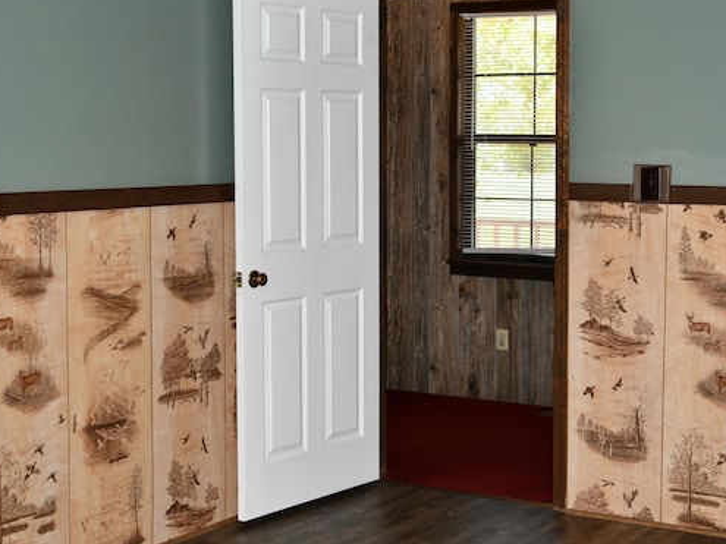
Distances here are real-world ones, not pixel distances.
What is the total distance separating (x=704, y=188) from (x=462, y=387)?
2.88 meters

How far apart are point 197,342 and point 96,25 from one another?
1.21 m

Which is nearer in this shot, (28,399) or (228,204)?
(28,399)

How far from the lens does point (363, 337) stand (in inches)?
211

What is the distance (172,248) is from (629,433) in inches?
73.4

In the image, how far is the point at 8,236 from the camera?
4.05 meters

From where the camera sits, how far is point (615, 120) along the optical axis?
490 cm

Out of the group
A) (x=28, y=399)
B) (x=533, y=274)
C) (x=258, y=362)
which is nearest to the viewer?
(x=28, y=399)

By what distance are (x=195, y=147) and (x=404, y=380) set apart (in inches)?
122

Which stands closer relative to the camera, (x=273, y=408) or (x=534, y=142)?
(x=273, y=408)

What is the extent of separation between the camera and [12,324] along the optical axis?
4.08 meters

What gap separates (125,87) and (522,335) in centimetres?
328

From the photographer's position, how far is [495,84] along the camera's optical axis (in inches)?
279

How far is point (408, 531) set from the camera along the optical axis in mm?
4854

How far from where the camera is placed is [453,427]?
661 cm

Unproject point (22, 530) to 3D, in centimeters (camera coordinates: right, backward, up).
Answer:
(-108, -418, -82)

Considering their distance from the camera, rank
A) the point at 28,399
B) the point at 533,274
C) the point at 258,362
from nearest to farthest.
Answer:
the point at 28,399 → the point at 258,362 → the point at 533,274

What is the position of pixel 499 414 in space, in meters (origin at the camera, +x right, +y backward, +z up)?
(0.72, -6.90, -0.76)

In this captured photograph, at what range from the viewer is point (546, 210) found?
6.99 metres

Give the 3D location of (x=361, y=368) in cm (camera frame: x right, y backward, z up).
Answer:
(-1, -537, -40)

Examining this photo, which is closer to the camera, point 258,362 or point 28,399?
point 28,399

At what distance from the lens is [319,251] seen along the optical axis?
511 centimetres

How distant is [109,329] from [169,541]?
2.84 feet
